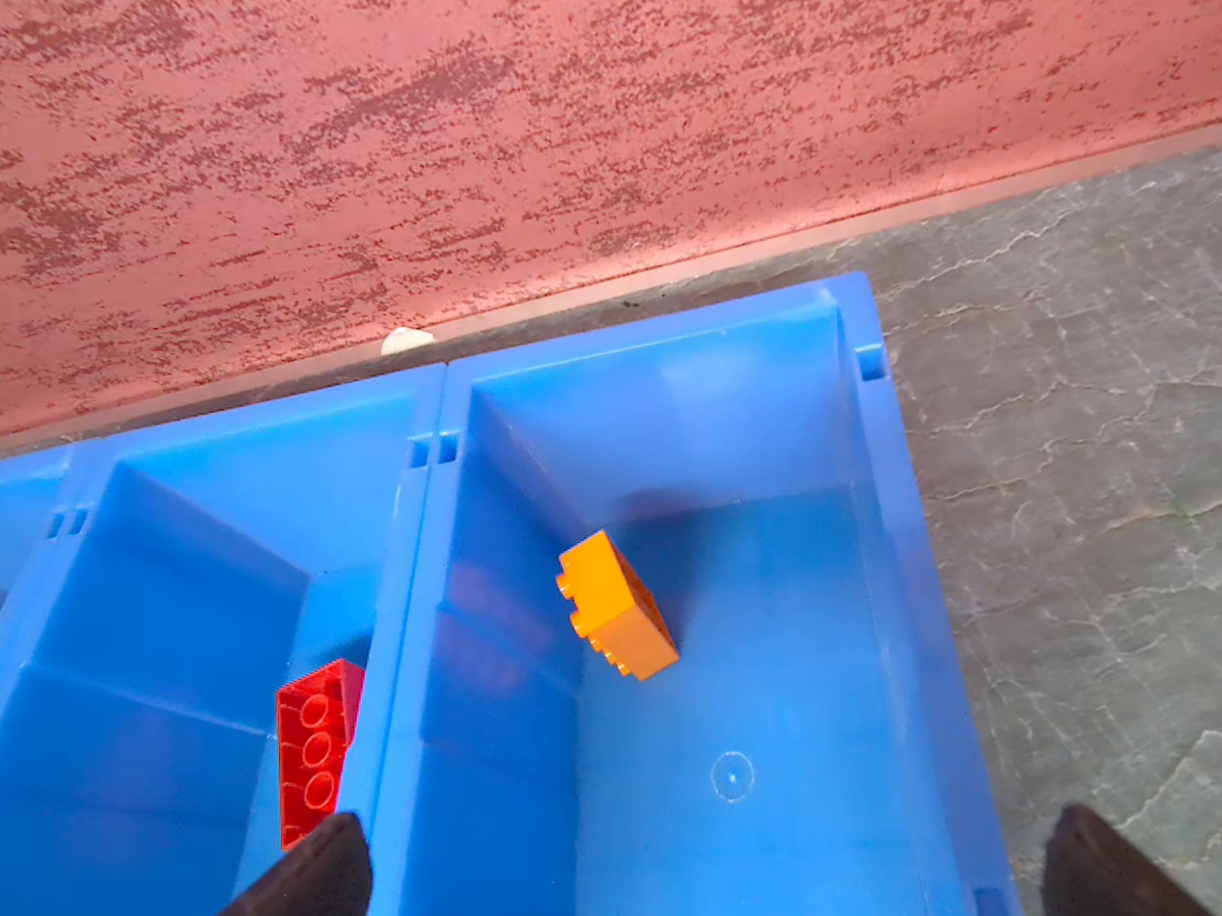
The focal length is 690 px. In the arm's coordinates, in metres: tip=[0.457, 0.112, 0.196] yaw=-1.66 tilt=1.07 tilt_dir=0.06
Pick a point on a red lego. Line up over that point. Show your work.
Red lego: at (322, 699)
Where the gripper would land: (823, 911)
Error right in the picture ≈ -0.198 m
Error up in the picture ≈ 0.075 m
Picture right, in the arm's axes = (cos(yaw), sin(yaw)) = (cos(-1.66), sin(-1.66)) = (-0.089, -0.996)
Picture up, in the arm's axes = (-sin(yaw), cos(yaw)) = (0.996, -0.089)
Move = error right * picture right + error up * picture up = -0.198 * (-0.089, -0.996) + 0.075 * (0.996, -0.089) = (0.092, 0.191) m
Goal = tip + move = (0.457, 0.112) + (0.092, 0.191) = (0.549, 0.303) m
Length of the move = sqrt(0.092^2 + 0.191^2) = 0.212 m
Lined up before the move (within 0.02 m)? 0.212 >= 0.02, so no
